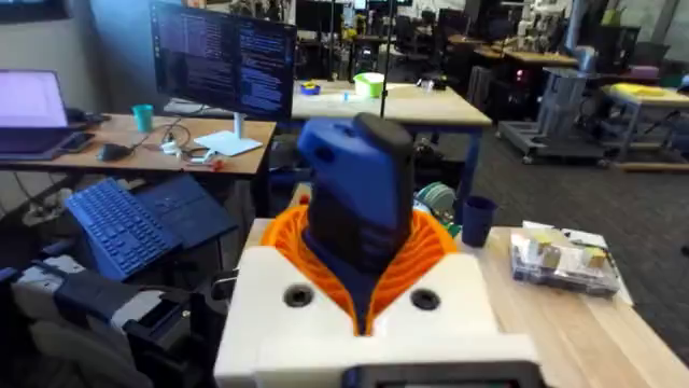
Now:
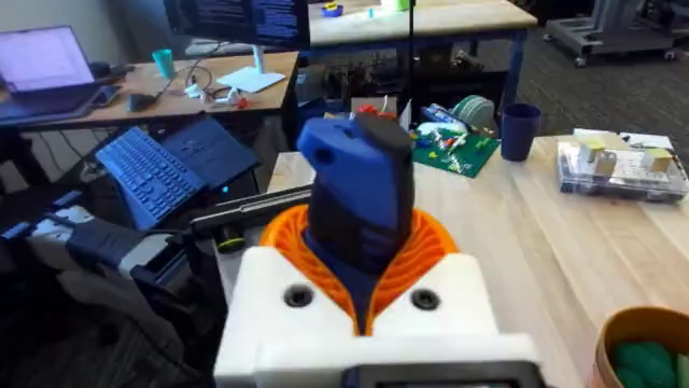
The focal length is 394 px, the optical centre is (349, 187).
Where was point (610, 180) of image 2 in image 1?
[556, 272]
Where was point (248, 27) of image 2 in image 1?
[233, 96]
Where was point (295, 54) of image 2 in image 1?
[273, 125]
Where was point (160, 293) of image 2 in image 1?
[153, 349]
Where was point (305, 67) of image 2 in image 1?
[279, 135]
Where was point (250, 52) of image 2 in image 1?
[230, 117]
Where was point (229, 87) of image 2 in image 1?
[207, 148]
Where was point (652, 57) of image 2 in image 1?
[588, 163]
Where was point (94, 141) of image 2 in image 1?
[48, 184]
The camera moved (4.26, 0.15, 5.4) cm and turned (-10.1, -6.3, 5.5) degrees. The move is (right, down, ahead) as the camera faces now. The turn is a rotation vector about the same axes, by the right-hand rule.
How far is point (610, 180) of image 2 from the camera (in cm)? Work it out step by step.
Same point in image 1: (556, 272)
Lens distortion: small
With the camera's turn undone = (556, 272) rotated by (10.1, 6.3, -5.5) degrees = (615, 181)
Shift in x = 615 − 610 = 5 px, too small to triangulate
Depth ≈ 69.6 cm
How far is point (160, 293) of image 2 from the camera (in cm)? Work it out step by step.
Same point in image 1: (153, 349)
Lens distortion: small
With the camera's turn undone = (153, 349) rotated by (10.1, 6.3, -5.5) degrees = (225, 282)
Shift in x = 225 − 160 = 65 px
Pixels from centre = 225 − 349 = -124 px
Depth = (focal length × move right − pixels from centre × move ahead) / shift = (394 × 4.26 − (-124) × 5.4) / 65 = (1678.44 − (-669.6)) / 65 = 2348.04 / 65 = 36.1 cm
